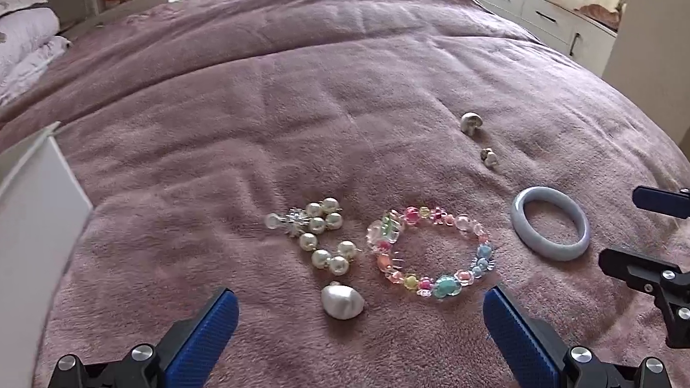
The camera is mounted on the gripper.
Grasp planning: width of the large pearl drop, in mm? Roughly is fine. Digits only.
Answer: 24
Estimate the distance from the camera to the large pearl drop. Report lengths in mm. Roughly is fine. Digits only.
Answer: 158
